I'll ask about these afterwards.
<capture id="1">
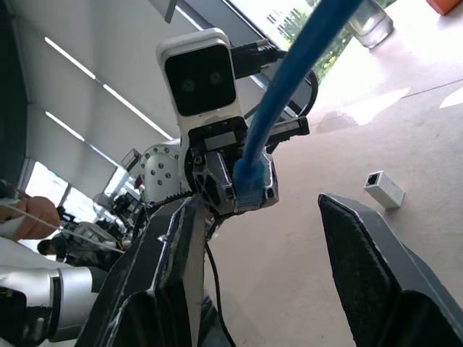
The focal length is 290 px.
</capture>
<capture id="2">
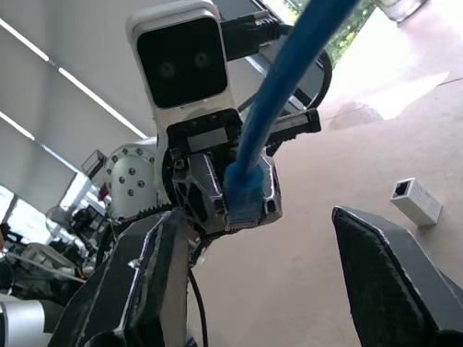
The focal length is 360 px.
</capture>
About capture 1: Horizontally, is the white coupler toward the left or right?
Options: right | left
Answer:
right
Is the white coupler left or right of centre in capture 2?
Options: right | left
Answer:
right
